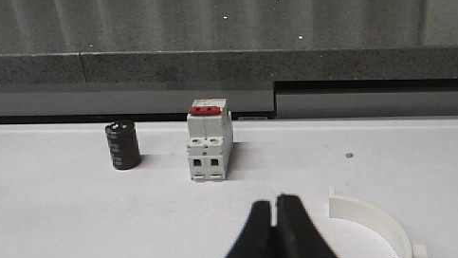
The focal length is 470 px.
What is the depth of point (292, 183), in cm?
46.8
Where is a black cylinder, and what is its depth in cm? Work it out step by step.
Location: (121, 140)
Opposite edges: (118, 121), (128, 169)
Span in pixels = √((128 − 118)² + (169 − 121)²) = 49 px
True span ≈ 5.3 cm
Distance from the camera = focal length × true span ÷ span in pixels = 470 × 5.3 ÷ 49 = 50.8 cm
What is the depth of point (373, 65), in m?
0.556
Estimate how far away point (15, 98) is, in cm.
60.0
